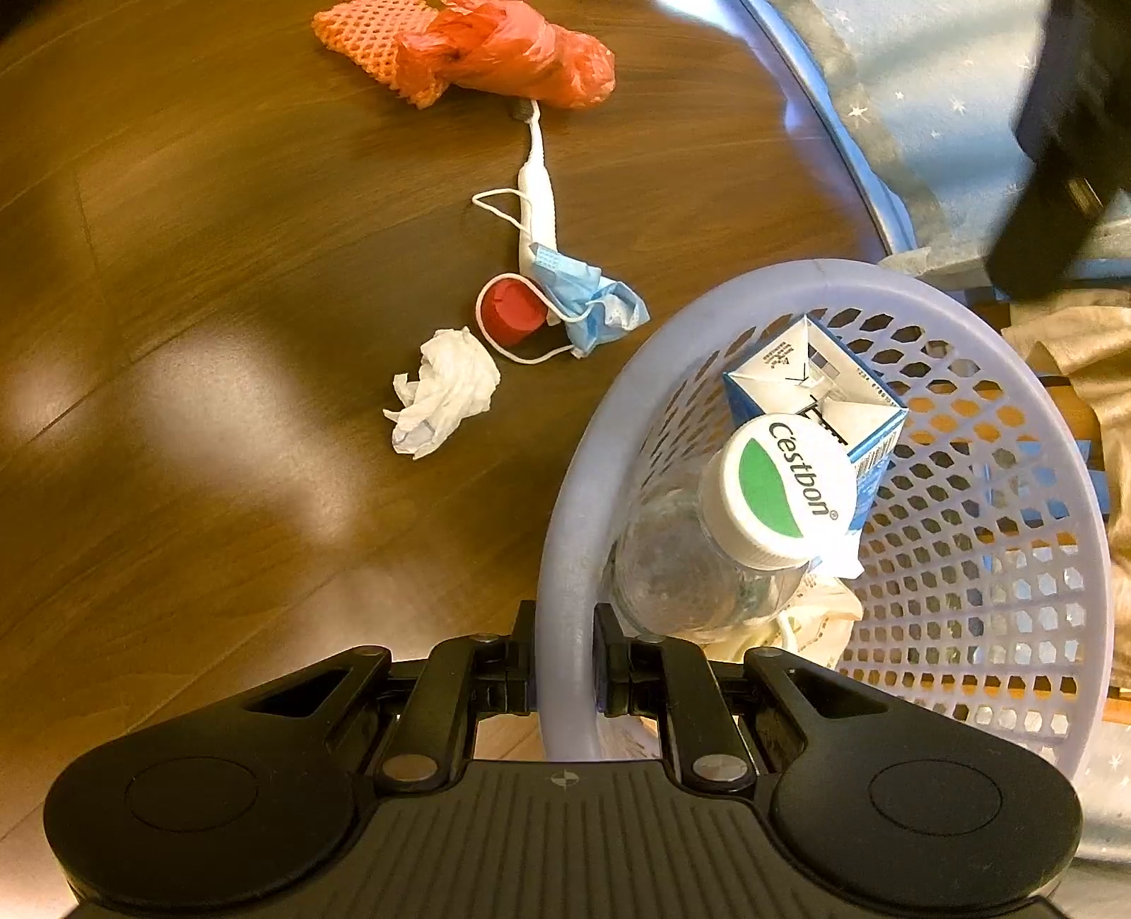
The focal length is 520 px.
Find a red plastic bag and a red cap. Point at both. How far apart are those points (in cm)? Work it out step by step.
Red plastic bag: pixel (493, 46), depth ≈ 21.5 cm
Red cap: pixel (512, 311), depth ≈ 26.0 cm
Offset in the image plane ≈ 15.8 cm
Depth offset = 26.0 - 21.5 = 4.5 cm
Straight-line distance = √(offset in the image plane² + depth offset²) = √(15.8² + 4.5²) = 16.4 cm
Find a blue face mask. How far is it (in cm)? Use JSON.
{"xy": [610, 307], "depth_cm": 25.9}
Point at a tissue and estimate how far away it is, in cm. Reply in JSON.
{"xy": [457, 381], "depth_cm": 23.2}
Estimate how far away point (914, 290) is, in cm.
13.3
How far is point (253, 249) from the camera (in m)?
0.220
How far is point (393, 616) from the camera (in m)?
0.253
